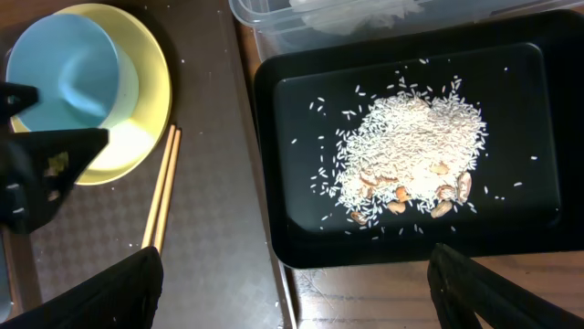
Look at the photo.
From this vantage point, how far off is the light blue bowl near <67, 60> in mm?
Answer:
~314mm
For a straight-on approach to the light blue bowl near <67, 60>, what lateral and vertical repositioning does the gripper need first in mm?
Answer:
left 239mm and up 40mm
